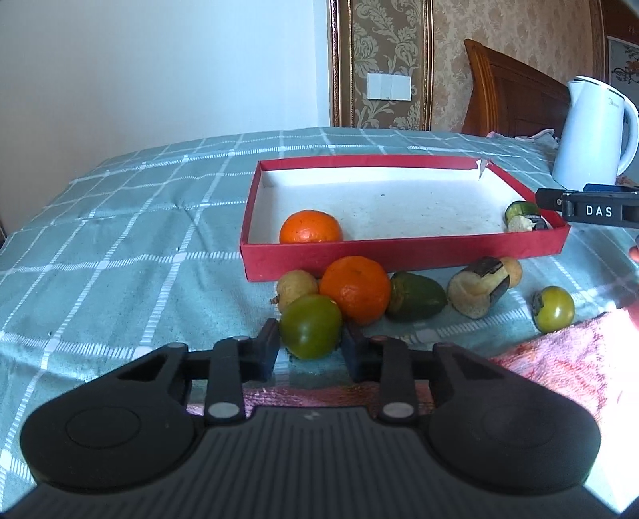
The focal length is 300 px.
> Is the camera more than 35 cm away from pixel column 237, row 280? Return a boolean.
False
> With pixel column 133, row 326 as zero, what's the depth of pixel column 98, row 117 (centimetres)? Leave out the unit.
47.3
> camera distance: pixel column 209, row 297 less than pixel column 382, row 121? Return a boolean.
True
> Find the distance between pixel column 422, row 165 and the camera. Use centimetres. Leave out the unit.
36.5
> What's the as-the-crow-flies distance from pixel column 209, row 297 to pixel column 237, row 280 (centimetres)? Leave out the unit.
2.7
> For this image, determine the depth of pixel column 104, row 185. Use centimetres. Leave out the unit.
43.0
